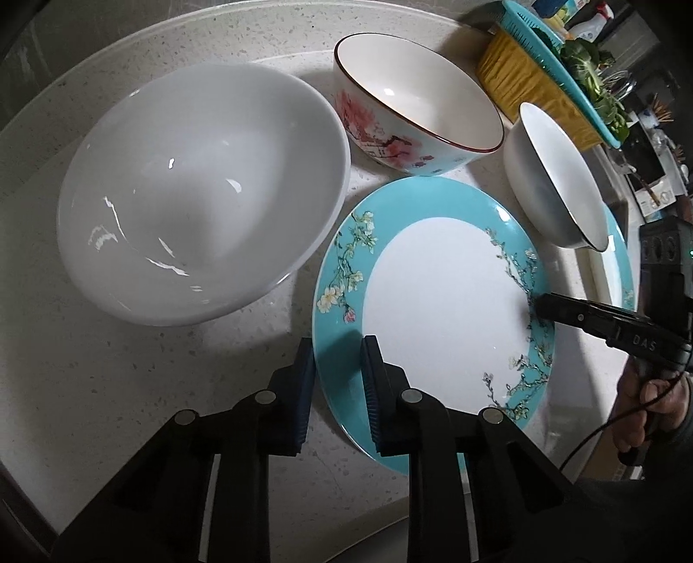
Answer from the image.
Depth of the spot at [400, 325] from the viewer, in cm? 16.0 centimetres from the camera.
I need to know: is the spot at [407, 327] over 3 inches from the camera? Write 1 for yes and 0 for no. 1
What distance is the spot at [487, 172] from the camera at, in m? About 0.252 metres from the camera.
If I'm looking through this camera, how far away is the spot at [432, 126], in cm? 21.8 centimetres from the camera.
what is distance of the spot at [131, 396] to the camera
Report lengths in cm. Its depth is about 12.5 centimetres.
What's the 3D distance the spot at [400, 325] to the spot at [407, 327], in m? My estimate is 0.005 metres.
